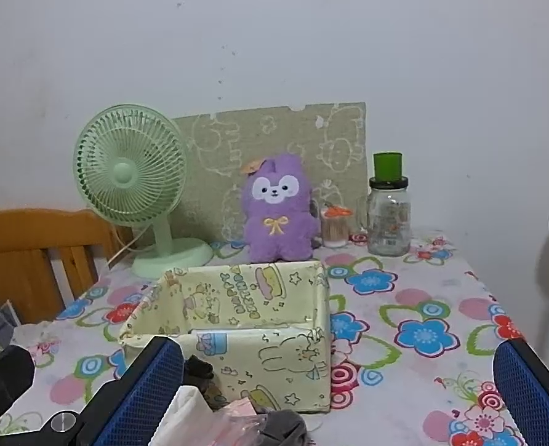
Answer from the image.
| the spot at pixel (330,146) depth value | 30.4 inches |
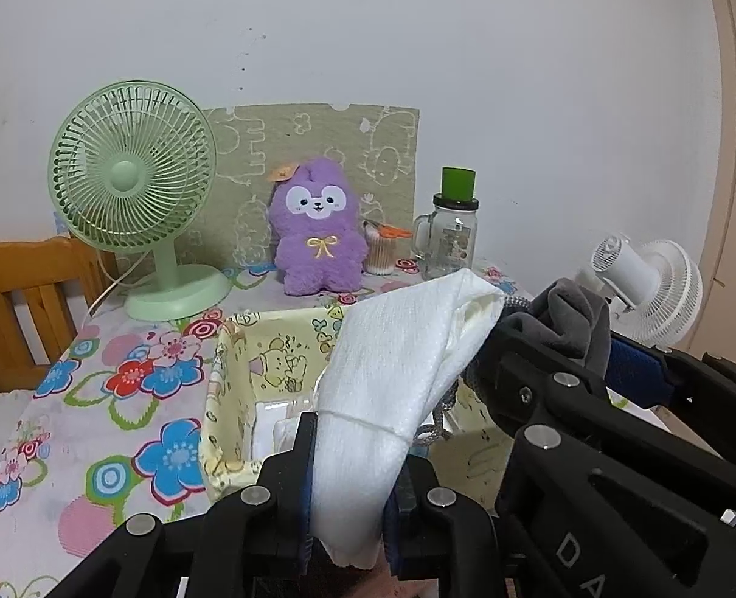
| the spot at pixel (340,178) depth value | 23.0 inches |
